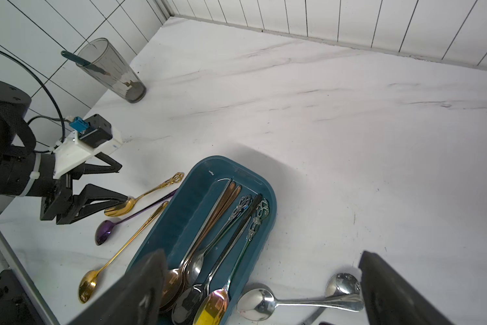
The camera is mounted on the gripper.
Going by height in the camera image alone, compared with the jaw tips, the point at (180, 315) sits lower.
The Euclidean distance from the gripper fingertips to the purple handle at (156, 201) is 39.9 centimetres.
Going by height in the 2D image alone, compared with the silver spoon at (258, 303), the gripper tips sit higher.
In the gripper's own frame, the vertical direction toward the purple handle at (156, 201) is down.
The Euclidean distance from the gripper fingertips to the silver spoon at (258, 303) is 26.1 centimetres.
